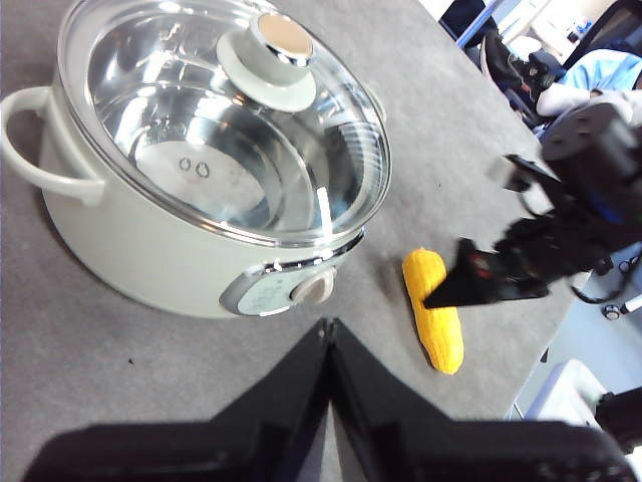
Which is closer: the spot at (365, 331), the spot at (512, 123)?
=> The spot at (365, 331).
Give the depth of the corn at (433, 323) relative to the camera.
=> Around 0.46 metres.
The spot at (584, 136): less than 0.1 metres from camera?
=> No.
